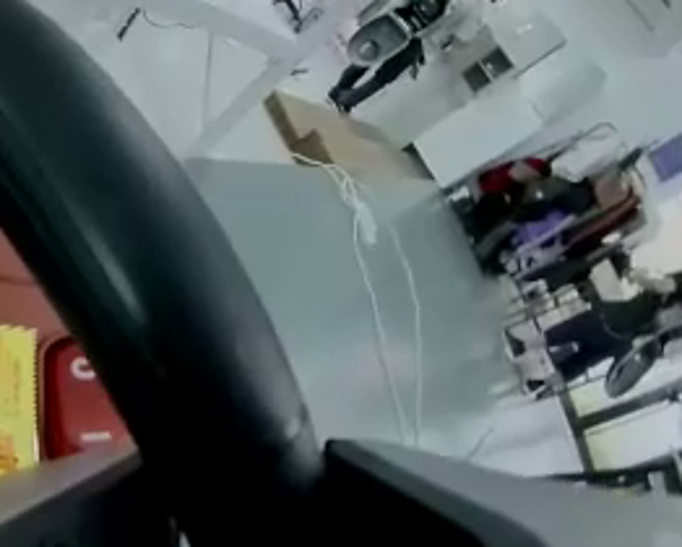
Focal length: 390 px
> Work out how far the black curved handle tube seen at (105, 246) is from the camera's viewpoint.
roughly 0.05m
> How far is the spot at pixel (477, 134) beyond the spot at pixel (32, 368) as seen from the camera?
roughly 3.20m
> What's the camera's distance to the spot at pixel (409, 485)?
roughly 0.08m
